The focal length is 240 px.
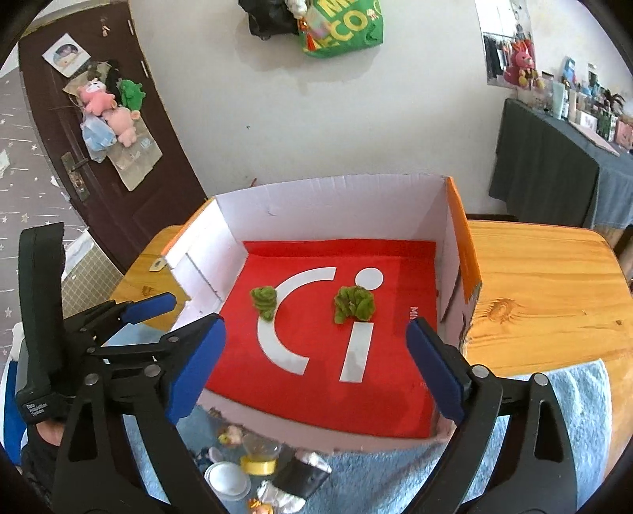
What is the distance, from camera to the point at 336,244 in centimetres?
29.4

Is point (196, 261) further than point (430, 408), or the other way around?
point (196, 261)

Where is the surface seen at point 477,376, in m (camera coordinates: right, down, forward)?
(0.056, 0.043, 0.062)

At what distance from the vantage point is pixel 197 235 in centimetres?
26.4

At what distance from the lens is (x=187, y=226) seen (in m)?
0.250

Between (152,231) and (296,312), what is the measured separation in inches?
50.98

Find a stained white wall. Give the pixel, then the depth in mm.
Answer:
(316, 118), 1047 mm

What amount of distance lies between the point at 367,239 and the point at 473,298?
0.550 feet

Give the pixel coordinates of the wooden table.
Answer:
[546, 284]

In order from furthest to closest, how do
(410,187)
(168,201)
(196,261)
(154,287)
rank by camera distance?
(168,201)
(154,287)
(196,261)
(410,187)

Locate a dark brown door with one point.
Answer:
(79, 131)

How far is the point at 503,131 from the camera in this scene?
2.519ft

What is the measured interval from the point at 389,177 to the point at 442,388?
0.631 feet

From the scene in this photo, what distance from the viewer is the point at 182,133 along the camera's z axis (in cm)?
124.4

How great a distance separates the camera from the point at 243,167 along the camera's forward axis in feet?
4.461

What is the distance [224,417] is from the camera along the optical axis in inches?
6.06

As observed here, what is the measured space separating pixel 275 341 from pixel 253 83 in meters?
1.197

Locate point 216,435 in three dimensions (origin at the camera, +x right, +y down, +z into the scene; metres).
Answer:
(-0.096, 0.179, 0.174)

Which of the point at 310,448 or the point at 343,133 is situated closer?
the point at 310,448

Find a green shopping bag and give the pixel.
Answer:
[343, 28]

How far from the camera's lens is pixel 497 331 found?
0.605 feet
